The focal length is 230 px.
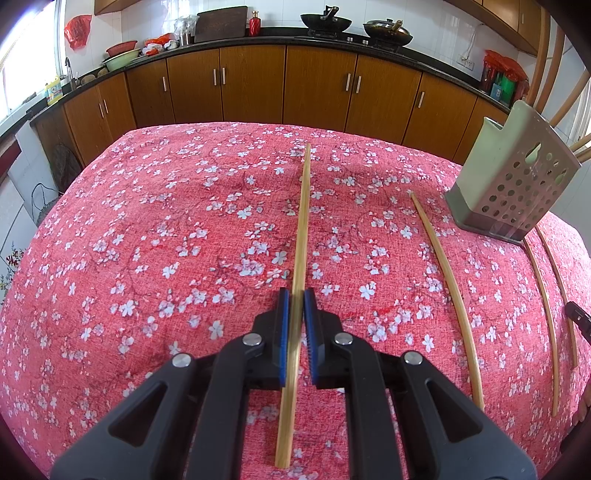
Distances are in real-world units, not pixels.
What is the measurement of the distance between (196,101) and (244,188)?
54.00 inches

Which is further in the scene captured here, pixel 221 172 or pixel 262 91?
pixel 262 91

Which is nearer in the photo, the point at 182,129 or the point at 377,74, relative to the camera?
the point at 182,129

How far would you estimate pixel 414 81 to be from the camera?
35.02 inches

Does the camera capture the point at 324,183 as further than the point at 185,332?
Yes

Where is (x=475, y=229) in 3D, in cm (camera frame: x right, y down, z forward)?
(18.6, -1.2, 17.8)

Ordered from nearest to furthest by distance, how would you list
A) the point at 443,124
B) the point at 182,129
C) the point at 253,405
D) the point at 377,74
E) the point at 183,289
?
the point at 253,405, the point at 183,289, the point at 182,129, the point at 377,74, the point at 443,124

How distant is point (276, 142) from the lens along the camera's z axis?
241 millimetres

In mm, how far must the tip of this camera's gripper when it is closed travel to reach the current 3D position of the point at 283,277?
16

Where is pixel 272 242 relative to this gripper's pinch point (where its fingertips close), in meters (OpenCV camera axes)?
(-0.014, -0.034, 0.021)

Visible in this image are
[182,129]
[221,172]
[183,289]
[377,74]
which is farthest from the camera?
[377,74]

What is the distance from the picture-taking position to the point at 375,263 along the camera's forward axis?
0.482 feet

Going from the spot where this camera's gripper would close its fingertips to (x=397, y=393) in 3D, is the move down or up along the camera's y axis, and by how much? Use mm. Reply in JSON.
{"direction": "down", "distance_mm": 17}

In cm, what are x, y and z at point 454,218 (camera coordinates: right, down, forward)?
(16.1, -2.3, 18.7)

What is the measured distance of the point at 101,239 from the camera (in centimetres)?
13.9

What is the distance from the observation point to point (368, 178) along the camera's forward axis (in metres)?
0.207

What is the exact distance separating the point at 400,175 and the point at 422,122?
4.115 feet

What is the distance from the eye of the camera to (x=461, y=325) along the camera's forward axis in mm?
116

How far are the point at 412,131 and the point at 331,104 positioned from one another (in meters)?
0.521

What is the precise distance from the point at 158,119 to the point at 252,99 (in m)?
0.727

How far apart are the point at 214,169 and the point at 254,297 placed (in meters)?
0.135

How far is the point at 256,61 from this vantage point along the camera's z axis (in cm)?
93.2

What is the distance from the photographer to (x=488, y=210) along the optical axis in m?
0.159

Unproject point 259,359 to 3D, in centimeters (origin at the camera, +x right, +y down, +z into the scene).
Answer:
(-1.2, 4.1, 7.1)

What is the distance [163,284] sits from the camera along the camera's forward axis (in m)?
0.125

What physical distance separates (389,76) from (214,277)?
131.7 cm

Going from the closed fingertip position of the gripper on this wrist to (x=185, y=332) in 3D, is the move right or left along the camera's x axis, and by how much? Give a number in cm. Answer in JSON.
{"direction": "left", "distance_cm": 6.0}
